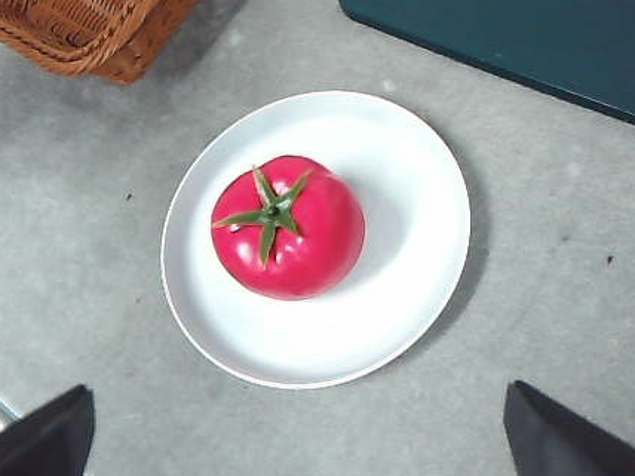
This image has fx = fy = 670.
> In terms of distance from the camera, does point column 37, row 455 exceed point column 117, row 457? Answer in JSON.
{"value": false}
> Which one is more distant from the lens: point column 579, row 208 or point column 9, row 269? Answer in JSON.
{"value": "point column 9, row 269"}
> For the log: distance between point column 579, row 208 and point column 37, row 455 (cm)? Answer in JSON.
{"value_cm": 33.1}
> 20 centimeters — is point column 623, row 233 closer than that to the camera? Answer in JSON.
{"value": false}
> What is the depth value of point column 606, row 131 (cm)? Answer in JSON.
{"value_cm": 38.1}
